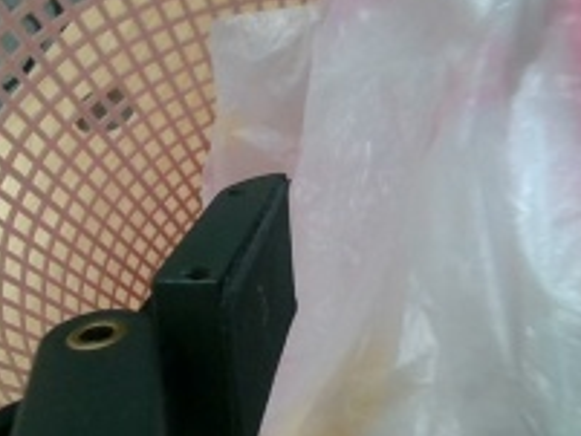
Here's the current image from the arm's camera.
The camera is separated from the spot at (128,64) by 33 cm.
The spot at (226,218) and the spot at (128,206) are 26 cm apart.
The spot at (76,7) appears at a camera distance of 29 cm.
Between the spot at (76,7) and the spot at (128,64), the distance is 4 cm.
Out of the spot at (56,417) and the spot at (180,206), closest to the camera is the spot at (56,417).
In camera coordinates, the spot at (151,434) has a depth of 6 cm.
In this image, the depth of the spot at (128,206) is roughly 35 cm.
